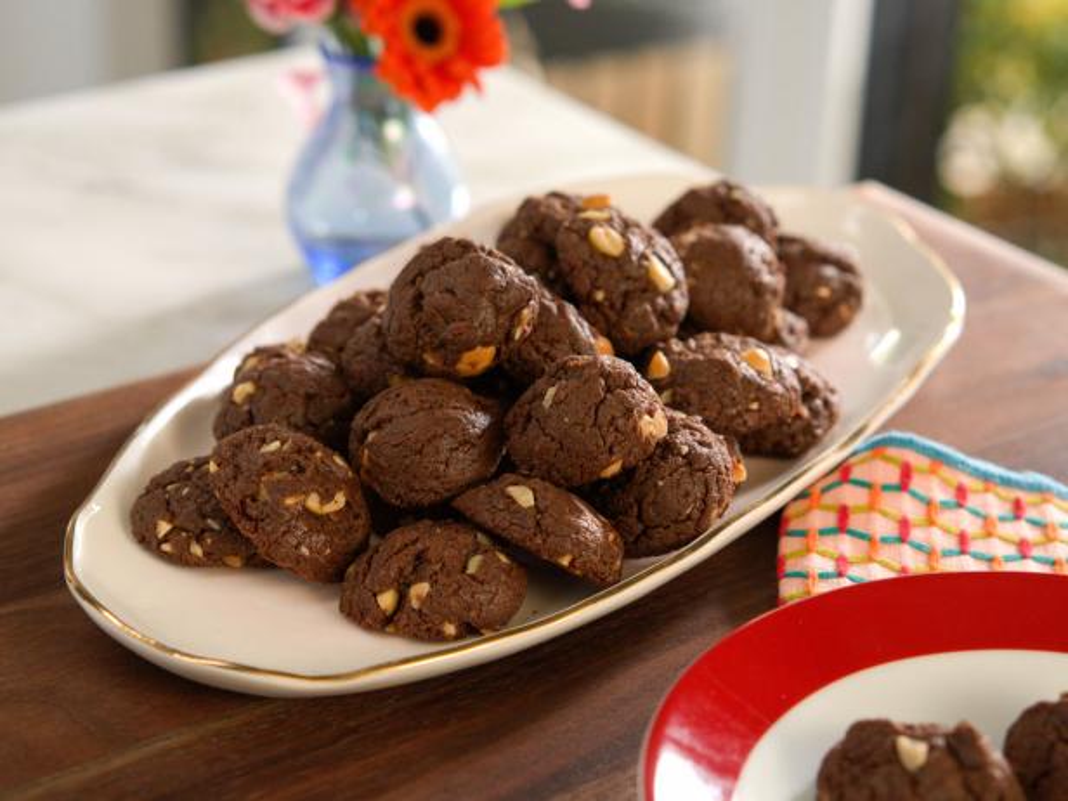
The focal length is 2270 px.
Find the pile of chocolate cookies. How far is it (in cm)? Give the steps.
Location: (517, 411)
Edges: (148, 547), (855, 281)
Apparent size = √((855 - 148)² + (547 - 281)²) = 755 px
True size ≈ 27.9 cm
Depth = focal length × true size / apparent size = 2270 × 27.9 / 755 = 83.9 cm
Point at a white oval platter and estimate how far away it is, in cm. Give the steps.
Location: (356, 659)
Edges: (99, 625), (959, 292)
Apparent size = √((959 - 99)² + (625 - 292)²) = 922 px
True size ≈ 33.8 cm
Depth = focal length × true size / apparent size = 2270 × 33.8 / 922 = 83.2 cm
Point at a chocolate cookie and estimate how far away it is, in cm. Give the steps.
Location: (434, 583)
Edges: (342, 590), (526, 581)
Apparent size = √((526 - 342)² + (590 - 581)²) = 184 px
True size ≈ 6.5 cm
Depth = focal length × true size / apparent size = 2270 × 6.5 / 184 = 80.2 cm
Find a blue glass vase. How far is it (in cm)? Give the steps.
Location: (368, 174)
Edges: (345, 271), (371, 63)
Apparent size = √((371 - 345)² + (271 - 63)²) = 210 px
True size ≈ 10.5 cm
Depth = focal length × true size / apparent size = 2270 × 10.5 / 210 = 113.5 cm
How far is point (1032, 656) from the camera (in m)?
0.764
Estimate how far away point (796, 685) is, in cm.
74.6
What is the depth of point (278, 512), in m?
0.813
